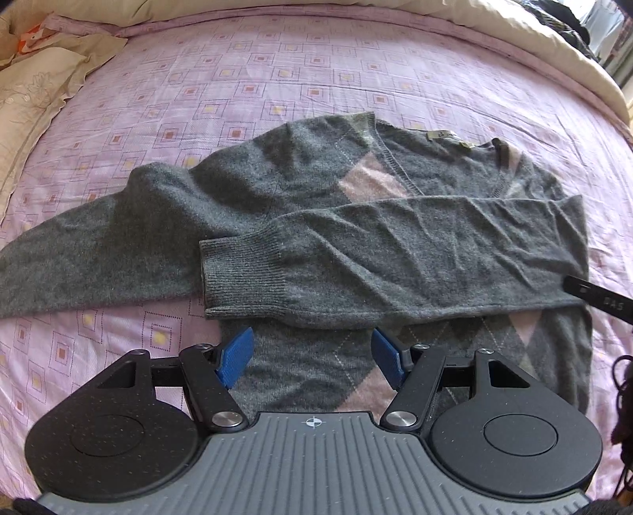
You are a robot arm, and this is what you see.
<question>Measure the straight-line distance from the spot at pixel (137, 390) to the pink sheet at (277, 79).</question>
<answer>37.2cm</answer>
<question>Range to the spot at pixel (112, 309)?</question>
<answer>21.3cm</answer>
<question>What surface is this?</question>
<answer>A bed with a patterned sheet</answer>
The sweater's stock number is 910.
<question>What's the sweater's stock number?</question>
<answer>The sweater's stock number is 910.</answer>
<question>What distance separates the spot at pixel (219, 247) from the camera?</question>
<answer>22.4cm</answer>
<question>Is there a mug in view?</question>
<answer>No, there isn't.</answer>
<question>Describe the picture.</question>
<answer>A grey argyle sweater with one sleeve folded across it lies on a pink-purple patterned bed sheet, with a gripper with blue-tipped fingers in the foreground.</answer>
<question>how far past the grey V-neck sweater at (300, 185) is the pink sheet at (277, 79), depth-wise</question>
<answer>6.9cm</answer>
